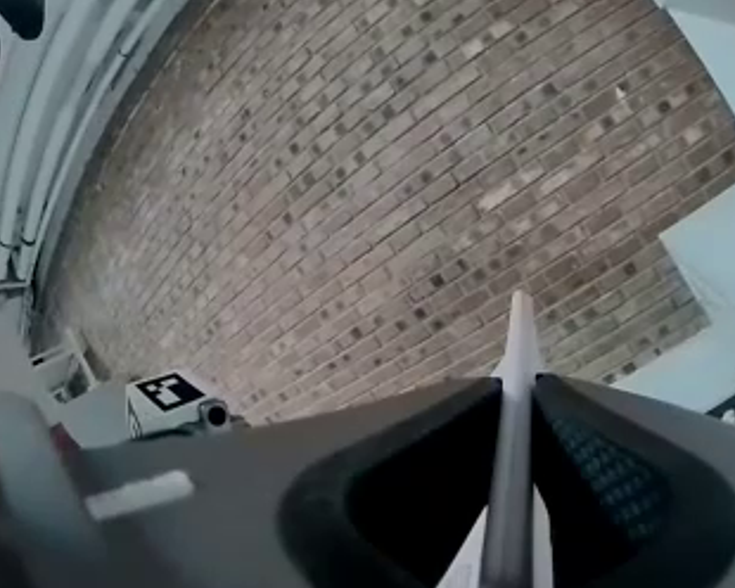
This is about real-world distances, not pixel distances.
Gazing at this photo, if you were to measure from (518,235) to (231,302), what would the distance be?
1236 mm

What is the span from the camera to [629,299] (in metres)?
0.91

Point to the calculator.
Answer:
(510, 444)

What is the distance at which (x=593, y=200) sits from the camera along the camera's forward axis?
2.811ft

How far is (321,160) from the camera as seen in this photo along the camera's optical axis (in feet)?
4.04

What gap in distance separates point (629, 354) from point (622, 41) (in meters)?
1.00

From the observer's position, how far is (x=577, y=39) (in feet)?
2.36

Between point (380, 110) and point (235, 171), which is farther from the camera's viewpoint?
point (235, 171)

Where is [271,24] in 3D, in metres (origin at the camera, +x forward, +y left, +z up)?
(1.175, 0.436, 0.941)

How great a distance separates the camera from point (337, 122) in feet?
3.80

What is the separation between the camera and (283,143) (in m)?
1.29

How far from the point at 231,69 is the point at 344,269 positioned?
898mm

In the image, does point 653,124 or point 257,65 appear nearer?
point 653,124

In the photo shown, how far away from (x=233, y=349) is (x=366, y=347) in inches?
27.70

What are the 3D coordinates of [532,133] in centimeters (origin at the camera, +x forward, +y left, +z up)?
(87.9, -44.7, 45.6)

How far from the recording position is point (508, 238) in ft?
3.34

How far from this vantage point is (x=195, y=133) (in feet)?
4.88

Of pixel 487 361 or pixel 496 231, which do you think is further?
pixel 487 361
